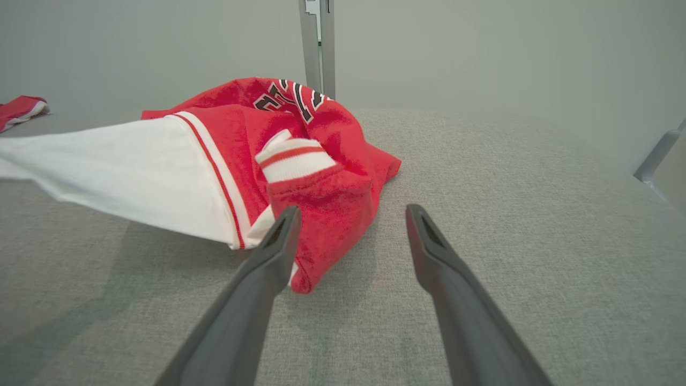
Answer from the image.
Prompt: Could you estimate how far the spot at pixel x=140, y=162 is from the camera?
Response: ~6.9 in

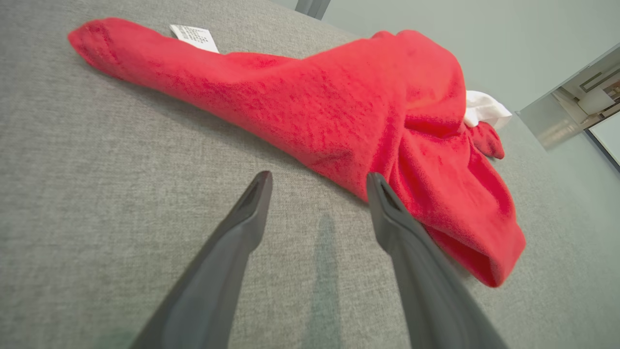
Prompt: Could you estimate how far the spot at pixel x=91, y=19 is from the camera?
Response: ~5.3 in

